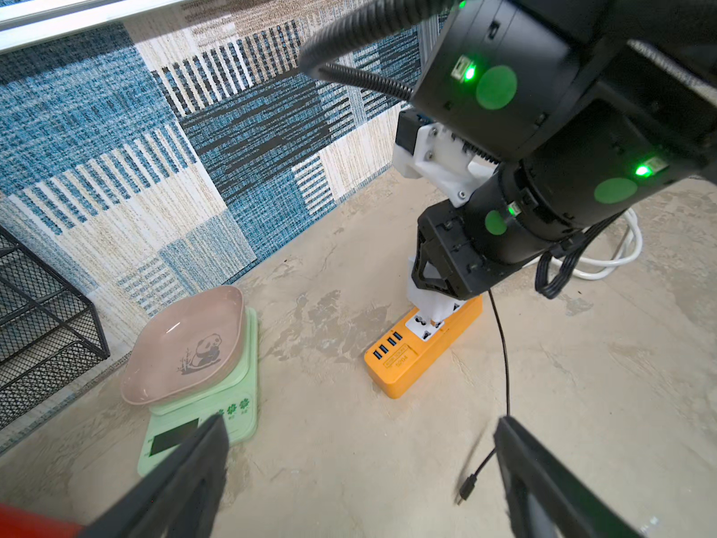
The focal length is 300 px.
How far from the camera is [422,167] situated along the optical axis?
0.213 metres

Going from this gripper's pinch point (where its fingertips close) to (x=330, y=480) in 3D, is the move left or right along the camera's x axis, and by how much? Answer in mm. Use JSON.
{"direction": "left", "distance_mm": 29}

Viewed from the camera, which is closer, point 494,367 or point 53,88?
point 494,367

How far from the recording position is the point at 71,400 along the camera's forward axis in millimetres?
451

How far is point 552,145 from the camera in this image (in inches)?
5.44

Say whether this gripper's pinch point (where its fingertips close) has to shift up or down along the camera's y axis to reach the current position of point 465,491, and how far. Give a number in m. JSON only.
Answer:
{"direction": "down", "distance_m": 0.126}

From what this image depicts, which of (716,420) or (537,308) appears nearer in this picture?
(716,420)

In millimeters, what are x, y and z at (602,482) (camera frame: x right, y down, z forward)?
(194, 158, 239)

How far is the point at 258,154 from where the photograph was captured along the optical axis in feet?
1.770

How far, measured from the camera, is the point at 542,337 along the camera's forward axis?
33.1cm

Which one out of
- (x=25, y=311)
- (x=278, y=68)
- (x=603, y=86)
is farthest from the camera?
(x=278, y=68)

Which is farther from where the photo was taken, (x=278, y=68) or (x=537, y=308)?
(x=278, y=68)

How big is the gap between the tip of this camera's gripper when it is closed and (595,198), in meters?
0.140

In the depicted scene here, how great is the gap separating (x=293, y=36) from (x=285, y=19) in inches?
0.99

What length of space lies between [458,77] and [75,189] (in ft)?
1.655

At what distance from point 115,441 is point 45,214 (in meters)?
0.284

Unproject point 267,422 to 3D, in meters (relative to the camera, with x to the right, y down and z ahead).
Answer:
(-0.102, 0.161, 0.345)

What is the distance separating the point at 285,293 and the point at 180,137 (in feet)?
0.892

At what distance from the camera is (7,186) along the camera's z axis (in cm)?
36.6

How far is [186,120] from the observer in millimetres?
456

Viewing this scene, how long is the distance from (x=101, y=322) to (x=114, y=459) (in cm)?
20.0

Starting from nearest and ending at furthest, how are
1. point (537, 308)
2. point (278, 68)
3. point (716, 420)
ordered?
point (716, 420) < point (537, 308) < point (278, 68)

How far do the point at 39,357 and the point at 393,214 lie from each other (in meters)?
0.561

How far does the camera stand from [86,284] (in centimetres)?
44.6

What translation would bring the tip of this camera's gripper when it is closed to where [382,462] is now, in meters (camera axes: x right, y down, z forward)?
(0.021, 0.123, 0.192)

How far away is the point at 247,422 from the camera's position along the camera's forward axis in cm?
32.8

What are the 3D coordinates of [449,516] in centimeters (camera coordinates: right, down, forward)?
(7.4, 18.9, 25.0)
